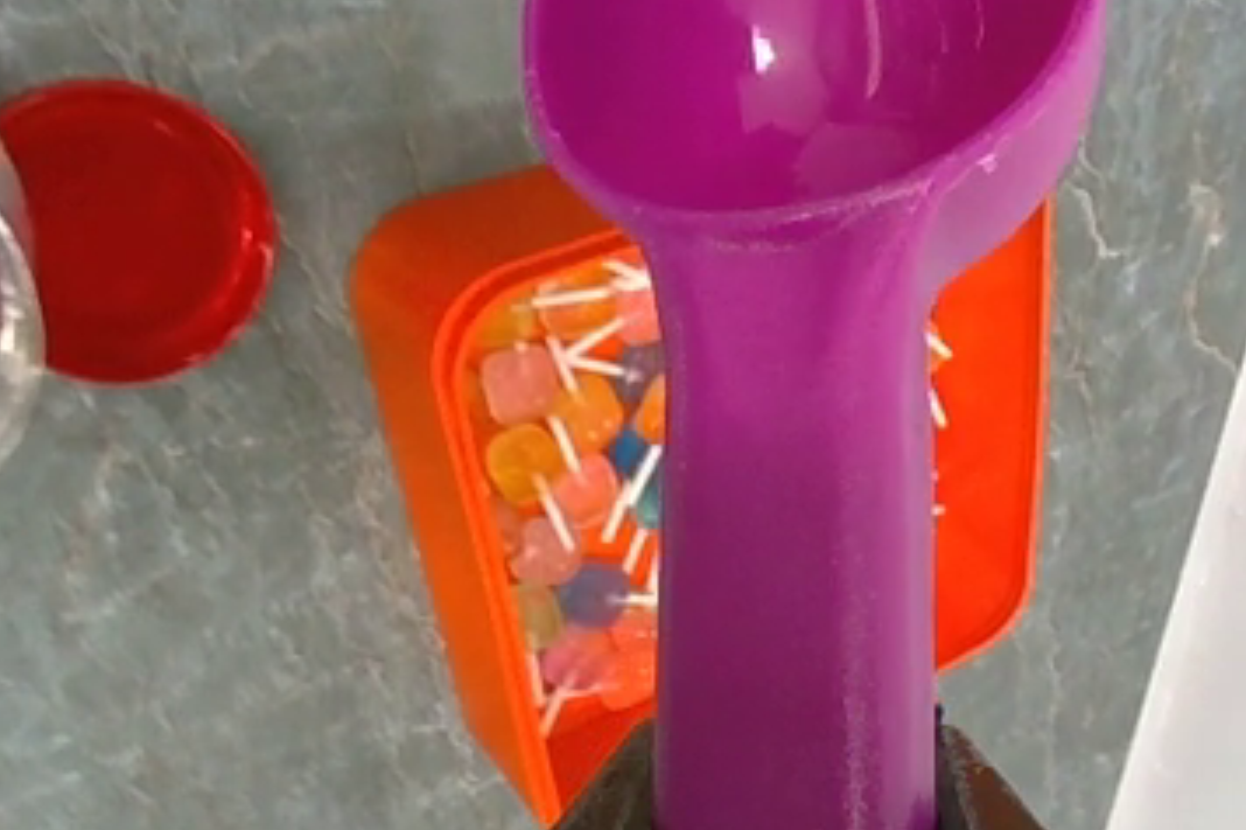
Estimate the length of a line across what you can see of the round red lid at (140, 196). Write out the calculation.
True span ~ 6.3 cm
Edge pixels: (115, 81), (178, 368)
Span in pixels = sqrt((178 - 115)**2 + (368 - 81)**2) = 294 px
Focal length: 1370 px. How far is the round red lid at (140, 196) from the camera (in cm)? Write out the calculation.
Distance from the camera = focal length * true span / span in pixels = 1370 * 6.3 / 294 = 29.4 cm
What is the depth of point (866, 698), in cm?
10.5
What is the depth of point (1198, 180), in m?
0.518
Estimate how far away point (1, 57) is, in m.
0.272
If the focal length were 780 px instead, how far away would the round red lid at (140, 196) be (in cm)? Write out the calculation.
Distance from the camera = focal length * true span / span in pixels = 780 * 6.3 / 294 = 16.7 cm
